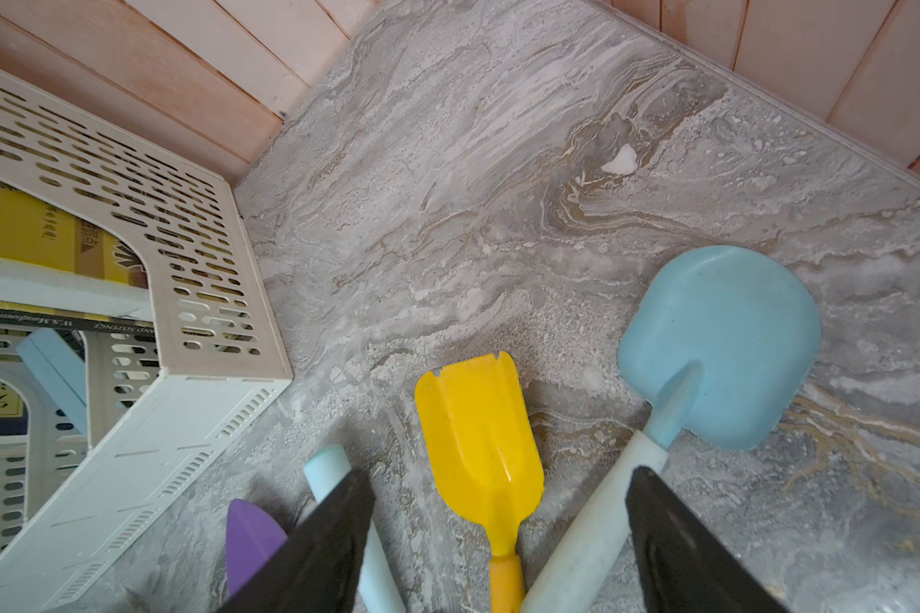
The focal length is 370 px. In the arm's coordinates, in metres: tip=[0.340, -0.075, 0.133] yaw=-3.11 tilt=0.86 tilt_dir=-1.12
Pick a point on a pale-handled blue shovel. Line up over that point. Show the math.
Pale-handled blue shovel: pixel (730, 345)
Spot straight below the gripper: (601, 446)
Error right in the image ≈ 0.069 m
Error up in the image ≈ 0.048 m
Image right, in the arm's axes = (cos(yaw), sin(yaw)) = (cos(-3.11), sin(-3.11)) = (-1.000, -0.032)
Image up, in the arm's axes = (-sin(yaw), cos(yaw)) = (0.032, -1.000)
Move = error right · image right + error up · image up = 0.069 · (-1.000, -0.032) + 0.048 · (0.032, -1.000) = (-0.067, -0.050) m
Target = tip + move = (0.340, -0.075) + (-0.067, -0.050) = (0.273, -0.125) m
Length of the move = √((-0.067)² + (-0.050)²) = 0.084 m
Lined up to begin with (within 0.02 m)? 0.084 ≥ 0.02, so no
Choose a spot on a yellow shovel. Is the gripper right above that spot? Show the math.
Yellow shovel: pixel (482, 441)
Spot straight below the gripper: (601, 446)
Error right in the image ≈ -0.070 m
Error up in the image ≈ 0.000 m
Image right, in the arm's axes = (cos(yaw), sin(yaw)) = (cos(-3.11), sin(-3.11)) = (-1.000, -0.032)
Image up, in the arm's axes = (-sin(yaw), cos(yaw)) = (0.032, -1.000)
Move = error right · image right + error up · image up = -0.070 · (-1.000, -0.032) + 0.000 · (0.032, -1.000) = (0.070, 0.002) m
Target = tip + move = (0.340, -0.075) + (0.070, 0.002) = (0.410, -0.073) m
Length of the move = √(0.070² + 0.002²) = 0.070 m
Lined up (within 0.02 m)? 0.070 ≥ 0.02, so no
